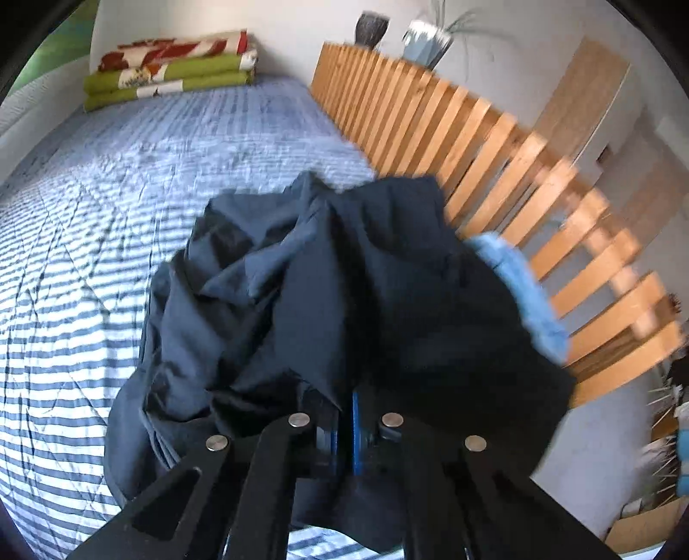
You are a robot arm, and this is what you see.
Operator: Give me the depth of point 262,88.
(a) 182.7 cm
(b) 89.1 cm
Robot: b
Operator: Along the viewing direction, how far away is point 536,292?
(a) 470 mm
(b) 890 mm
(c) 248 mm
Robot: c
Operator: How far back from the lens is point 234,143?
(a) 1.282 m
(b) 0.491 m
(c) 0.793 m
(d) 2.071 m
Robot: b
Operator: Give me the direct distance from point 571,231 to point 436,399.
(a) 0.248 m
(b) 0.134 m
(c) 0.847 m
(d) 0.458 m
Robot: a
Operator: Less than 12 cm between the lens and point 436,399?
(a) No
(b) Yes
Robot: a
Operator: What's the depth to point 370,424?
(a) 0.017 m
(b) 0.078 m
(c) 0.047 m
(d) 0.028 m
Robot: b
